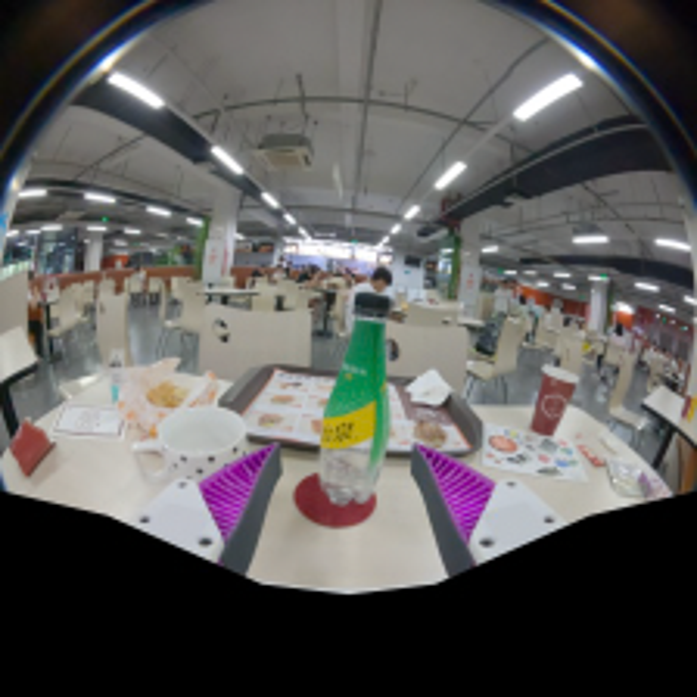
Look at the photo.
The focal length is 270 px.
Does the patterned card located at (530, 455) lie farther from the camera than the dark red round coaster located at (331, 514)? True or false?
True
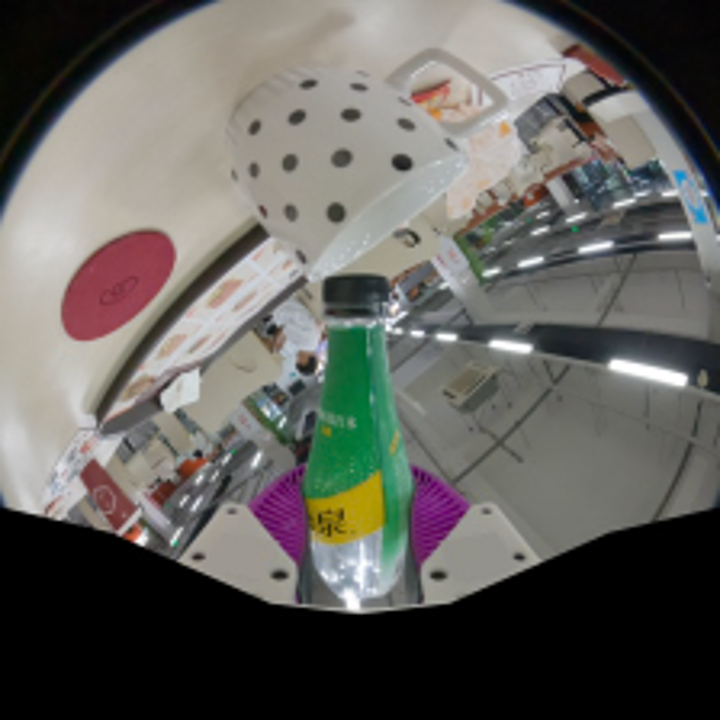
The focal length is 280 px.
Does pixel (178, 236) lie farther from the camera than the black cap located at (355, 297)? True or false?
True
